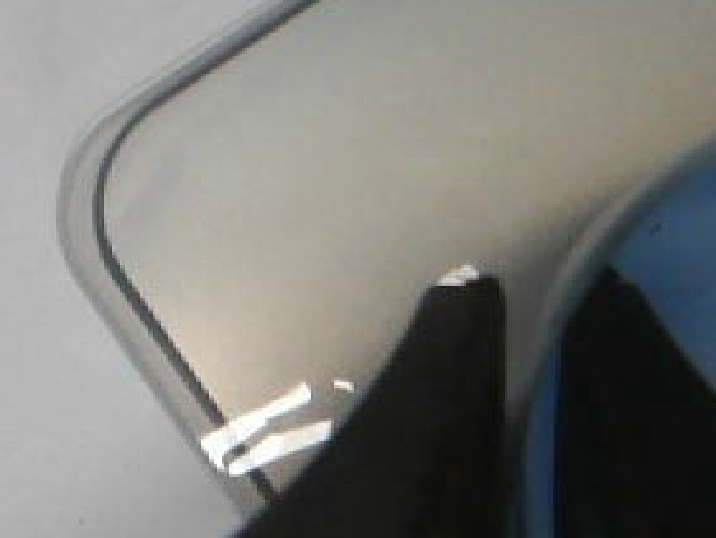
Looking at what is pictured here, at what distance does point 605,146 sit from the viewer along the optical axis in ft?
0.647

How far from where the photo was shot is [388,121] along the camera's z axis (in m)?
0.202

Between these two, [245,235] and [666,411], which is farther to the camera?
[245,235]

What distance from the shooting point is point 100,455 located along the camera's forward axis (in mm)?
239

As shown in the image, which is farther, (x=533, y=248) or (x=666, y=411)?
(x=533, y=248)

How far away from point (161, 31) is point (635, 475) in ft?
0.587

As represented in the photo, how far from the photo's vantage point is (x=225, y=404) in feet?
0.667

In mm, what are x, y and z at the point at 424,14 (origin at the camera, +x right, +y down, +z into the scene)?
(10, -41, 202)

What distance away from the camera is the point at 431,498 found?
0.275ft

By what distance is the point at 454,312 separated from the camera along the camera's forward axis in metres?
0.118

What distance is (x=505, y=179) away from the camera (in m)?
0.198

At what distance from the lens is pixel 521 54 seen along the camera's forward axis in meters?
0.200

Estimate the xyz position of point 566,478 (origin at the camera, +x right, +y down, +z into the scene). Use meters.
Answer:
(0.018, 0.017, 0.107)

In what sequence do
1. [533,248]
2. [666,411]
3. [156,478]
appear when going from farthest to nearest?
[156,478]
[533,248]
[666,411]

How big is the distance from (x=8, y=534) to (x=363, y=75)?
0.104 metres

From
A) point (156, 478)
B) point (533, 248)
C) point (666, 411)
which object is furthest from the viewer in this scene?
point (156, 478)

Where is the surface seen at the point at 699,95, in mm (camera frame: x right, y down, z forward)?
(55, -28, 198)

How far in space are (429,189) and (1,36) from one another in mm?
96

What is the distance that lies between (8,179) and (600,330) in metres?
0.161

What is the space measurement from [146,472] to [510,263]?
0.081 metres

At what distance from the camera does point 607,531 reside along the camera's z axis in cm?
8.4

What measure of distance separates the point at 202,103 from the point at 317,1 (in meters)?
0.025

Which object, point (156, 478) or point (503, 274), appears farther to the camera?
point (156, 478)
